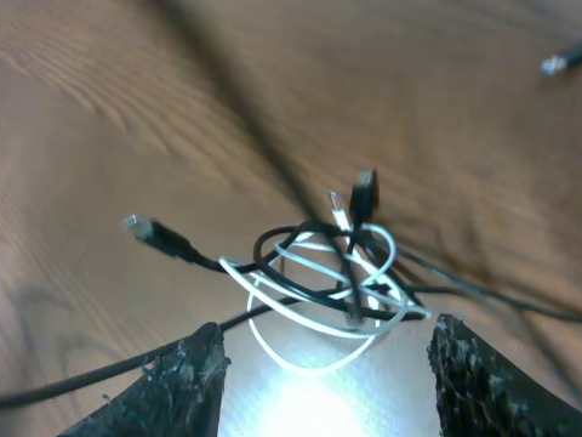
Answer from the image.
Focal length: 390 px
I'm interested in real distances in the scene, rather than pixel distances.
est. distance the spot at pixel (581, 298) to the spot at pixel (456, 140): 13.0 cm
farthest of the spot at pixel (443, 134) and the spot at pixel (581, 298): the spot at pixel (443, 134)
more distant: the spot at pixel (199, 166) or the spot at pixel (420, 79): the spot at pixel (199, 166)
point-to-point distance the spot at pixel (443, 134)–the spot at pixel (319, 154): 9.8 cm
depth at the spot at pixel (319, 154): 32.2 cm
Euclidean the spot at pixel (199, 166)–the spot at pixel (542, 111): 28.4 cm
